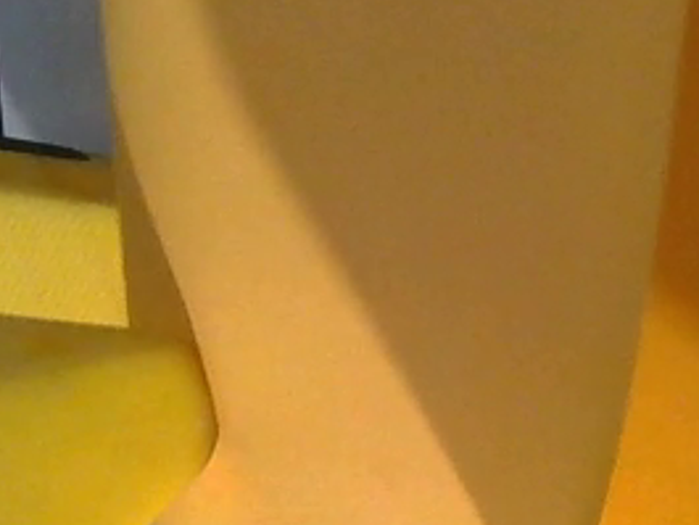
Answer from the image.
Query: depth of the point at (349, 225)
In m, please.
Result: 0.121 m
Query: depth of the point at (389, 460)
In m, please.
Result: 0.125 m
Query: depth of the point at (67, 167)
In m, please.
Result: 0.163 m
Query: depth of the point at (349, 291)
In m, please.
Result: 0.123 m
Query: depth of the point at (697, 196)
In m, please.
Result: 0.091 m
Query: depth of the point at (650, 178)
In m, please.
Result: 0.091 m
